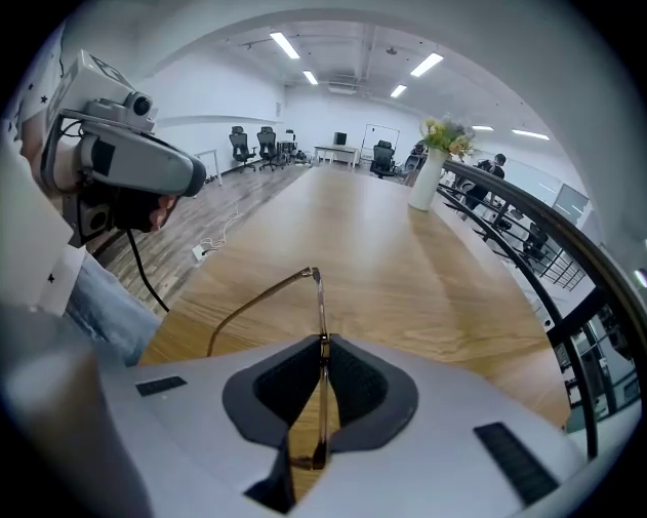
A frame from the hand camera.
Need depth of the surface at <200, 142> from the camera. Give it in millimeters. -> 2121
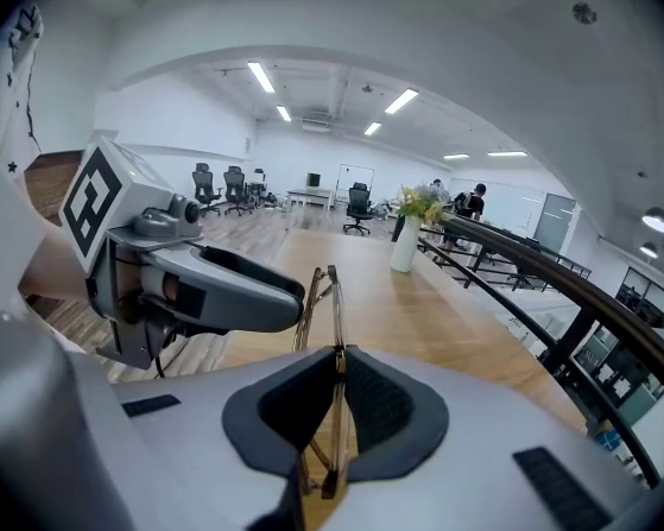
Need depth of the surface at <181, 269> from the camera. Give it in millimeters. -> 84
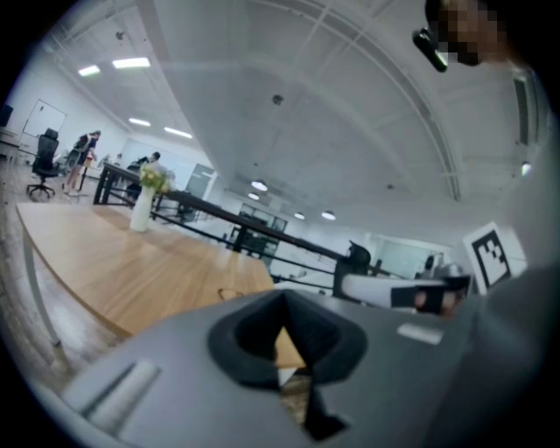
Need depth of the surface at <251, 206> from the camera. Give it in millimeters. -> 6615
